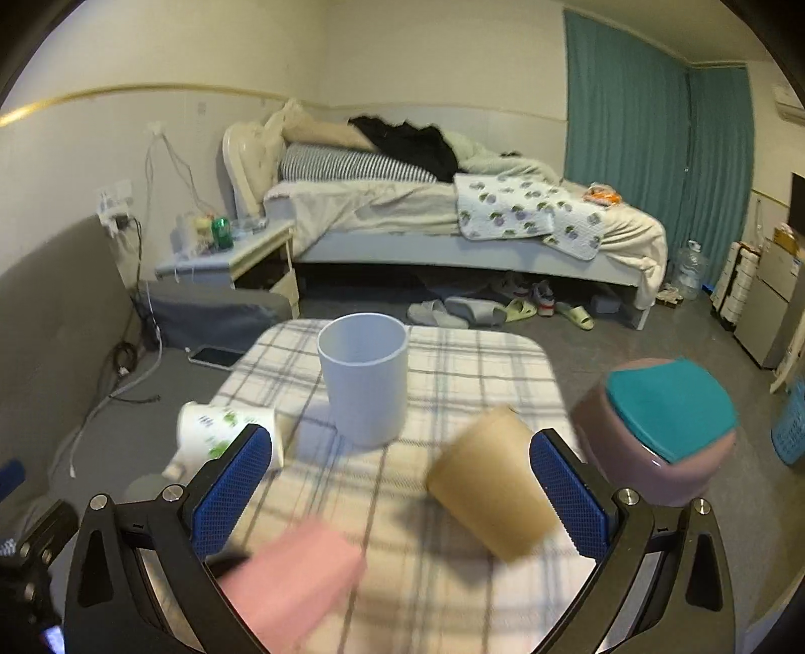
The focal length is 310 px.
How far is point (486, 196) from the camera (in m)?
1.158
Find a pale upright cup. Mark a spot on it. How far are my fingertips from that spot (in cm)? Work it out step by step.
Where the fingertips would meet: pixel (405, 423), depth ≈ 12.9 cm
Pale upright cup: pixel (364, 378), depth ≈ 21.4 cm
Ahead = object depth − fingertip depth = 21.4 − 12.9 = 8.5 cm
Right of the fingertips ≈ -2.8 cm
Down from the fingertips ≈ -0.8 cm
Total distance = √(ahead² + right² + down²) = √(8.5² + (-2.8)² + (-0.8)²) = 9.0 cm
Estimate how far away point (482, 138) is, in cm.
219.7
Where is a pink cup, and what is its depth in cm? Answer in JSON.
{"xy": [292, 584], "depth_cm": 12.1}
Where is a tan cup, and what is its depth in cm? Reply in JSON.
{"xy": [493, 483], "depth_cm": 16.2}
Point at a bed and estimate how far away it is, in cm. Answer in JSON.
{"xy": [453, 222], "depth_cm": 121.6}
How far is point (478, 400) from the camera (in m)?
0.315
